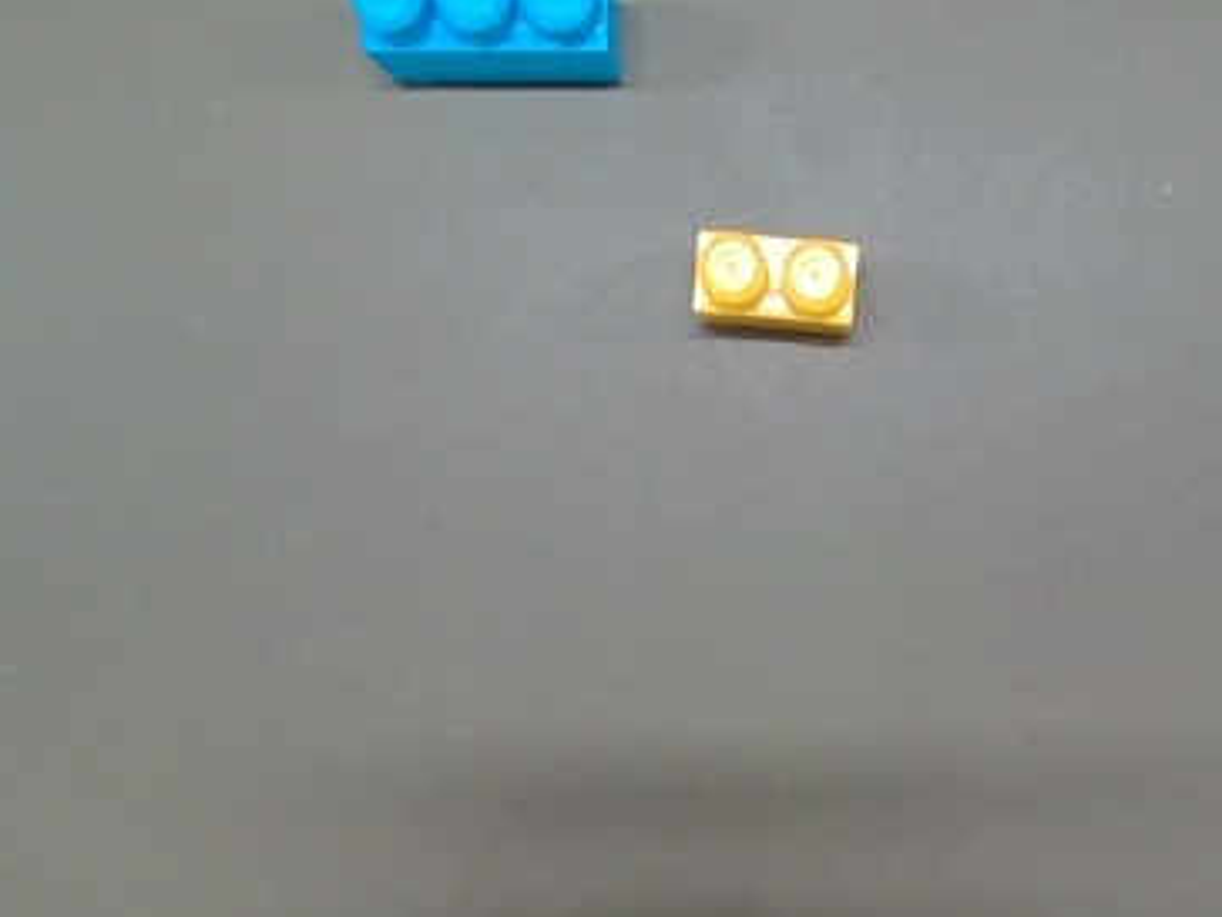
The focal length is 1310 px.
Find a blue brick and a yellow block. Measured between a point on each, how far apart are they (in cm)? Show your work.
Blue brick: pixel (468, 18), depth ≈ 47.3 cm
Yellow block: pixel (763, 283), depth ≈ 49.1 cm
Offset across the image ≈ 14.2 cm
Depth offset = 49.1 - 47.3 = 1.8 cm
Straight-line distance = √(offset across the image² + depth offset²) = √(14.2² + 1.8²) = 14.3 cm
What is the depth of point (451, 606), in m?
0.56
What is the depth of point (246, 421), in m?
0.54
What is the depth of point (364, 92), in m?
0.53
